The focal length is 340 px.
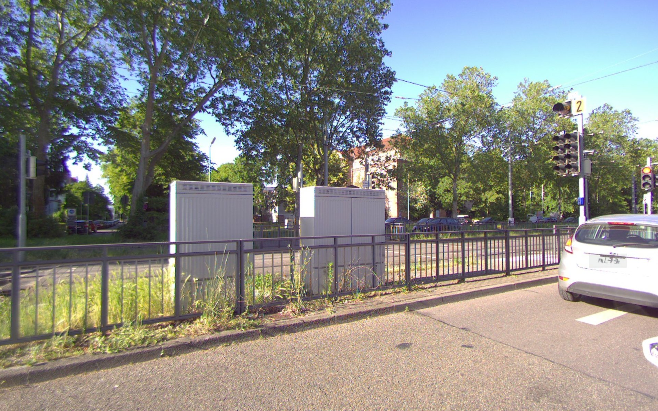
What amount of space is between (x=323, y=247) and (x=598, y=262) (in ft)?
13.2

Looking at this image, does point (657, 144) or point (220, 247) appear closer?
point (220, 247)

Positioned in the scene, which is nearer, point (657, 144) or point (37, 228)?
point (37, 228)

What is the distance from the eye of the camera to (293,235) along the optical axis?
181 inches

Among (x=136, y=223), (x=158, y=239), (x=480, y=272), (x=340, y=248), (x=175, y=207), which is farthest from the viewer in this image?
(x=136, y=223)

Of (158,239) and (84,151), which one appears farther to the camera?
(84,151)

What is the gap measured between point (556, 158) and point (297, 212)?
320 inches

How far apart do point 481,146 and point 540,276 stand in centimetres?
3598

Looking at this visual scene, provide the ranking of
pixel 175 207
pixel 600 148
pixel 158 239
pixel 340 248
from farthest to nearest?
pixel 600 148 → pixel 340 248 → pixel 175 207 → pixel 158 239

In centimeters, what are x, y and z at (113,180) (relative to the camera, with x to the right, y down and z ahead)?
(-3191, -355, 5050)

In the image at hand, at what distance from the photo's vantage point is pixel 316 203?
5.21 metres

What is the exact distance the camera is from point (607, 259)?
4915 millimetres

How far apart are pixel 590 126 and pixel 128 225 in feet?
216

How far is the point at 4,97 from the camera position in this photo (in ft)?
70.5

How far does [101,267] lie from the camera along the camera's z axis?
8.74 m

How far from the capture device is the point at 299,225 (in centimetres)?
552

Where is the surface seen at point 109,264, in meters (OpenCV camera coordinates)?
(-5.90, 1.52, 9.14)

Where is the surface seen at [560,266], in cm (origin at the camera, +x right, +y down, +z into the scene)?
(366, 93, 531)

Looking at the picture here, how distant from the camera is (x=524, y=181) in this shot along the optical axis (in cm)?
4104

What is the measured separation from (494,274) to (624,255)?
7.64 ft

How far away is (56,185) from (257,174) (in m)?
37.9

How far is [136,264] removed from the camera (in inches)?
363

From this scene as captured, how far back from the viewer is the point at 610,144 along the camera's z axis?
57.4 m
